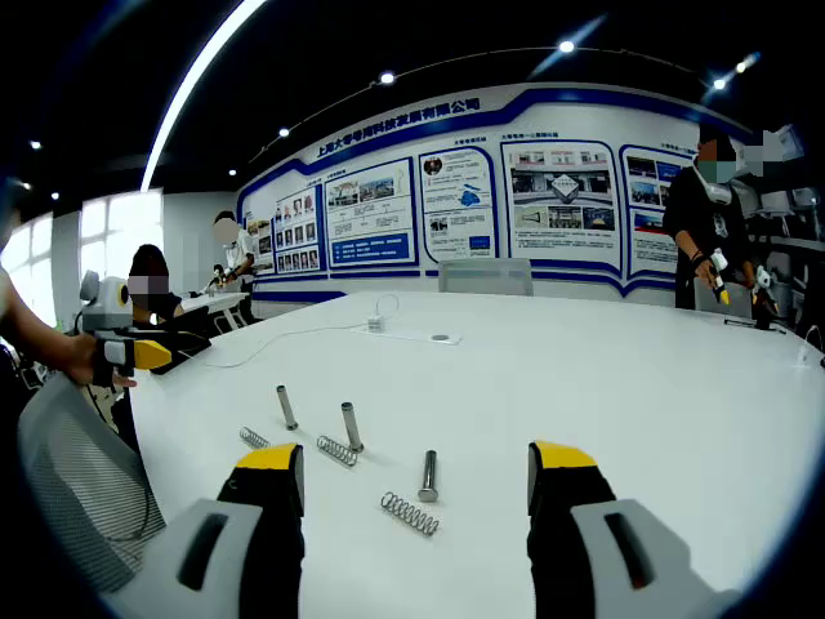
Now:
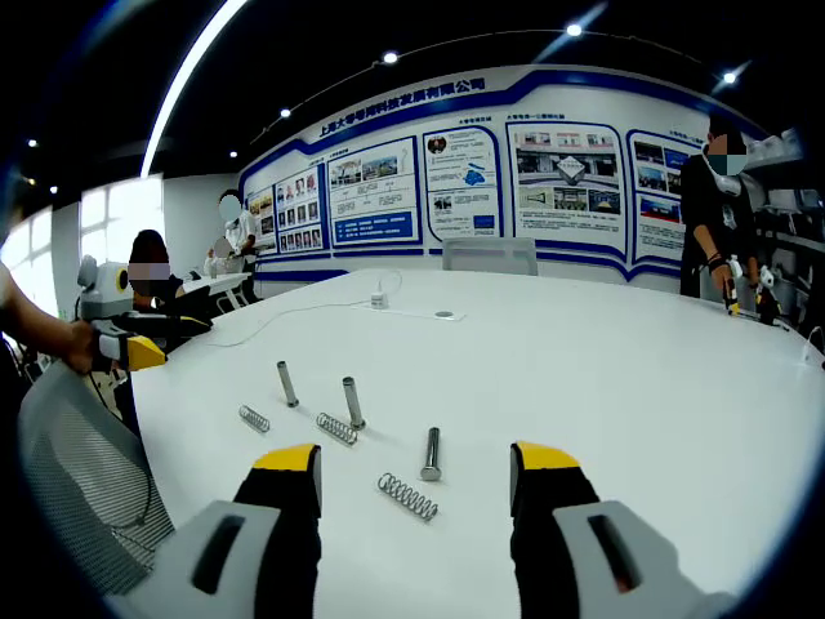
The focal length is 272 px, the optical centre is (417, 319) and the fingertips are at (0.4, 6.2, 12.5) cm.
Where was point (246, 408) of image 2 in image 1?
[247, 429]
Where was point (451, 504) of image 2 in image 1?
[451, 522]
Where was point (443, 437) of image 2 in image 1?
[440, 460]
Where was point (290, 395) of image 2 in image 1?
[289, 418]
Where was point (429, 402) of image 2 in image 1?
[427, 425]
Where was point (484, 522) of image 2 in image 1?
[483, 538]
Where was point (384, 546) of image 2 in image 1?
[387, 561]
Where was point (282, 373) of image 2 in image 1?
[282, 397]
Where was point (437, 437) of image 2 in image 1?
[434, 460]
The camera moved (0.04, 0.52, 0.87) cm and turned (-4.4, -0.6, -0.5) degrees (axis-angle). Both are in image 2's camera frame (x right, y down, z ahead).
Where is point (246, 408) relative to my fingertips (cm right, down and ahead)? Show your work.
Match in image 1: (247, 429)
Lens distortion: too large to triangulate
Depth by eye ≈ 27.1 cm
Right of the camera ≈ -20.8 cm
Down from the camera ≈ 10.8 cm
From the fingertips = (right, down, depth) − fingertips = (-20.8, 10.8, 27.1) − (0.4, 6.2, 12.5) = (-21.2, 4.6, 14.6) cm
Between the fingers? no
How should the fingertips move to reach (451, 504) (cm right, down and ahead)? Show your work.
Match in image 1: (451, 522)
Lens distortion: too large to triangulate
Depth by eye ≈ 16.9 cm
Right of the camera ≈ 2.6 cm
Down from the camera ≈ 14.0 cm
From the fingertips = (right, down, depth) − fingertips = (2.6, 14.0, 16.9) − (0.4, 6.2, 12.5) = (2.2, 7.8, 4.4) cm
Between the fingers? no
